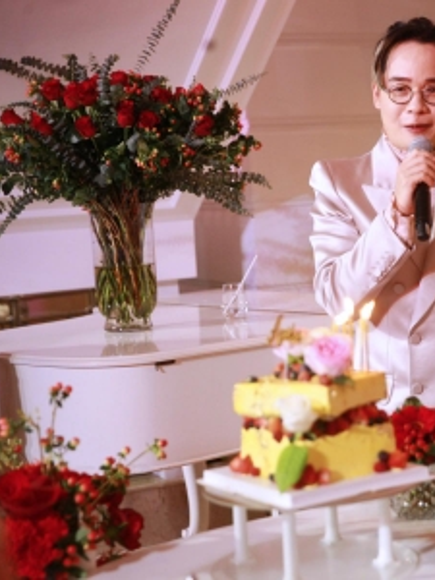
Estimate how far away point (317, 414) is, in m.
1.57
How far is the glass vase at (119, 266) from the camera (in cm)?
323.2
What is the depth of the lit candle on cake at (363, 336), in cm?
166.0
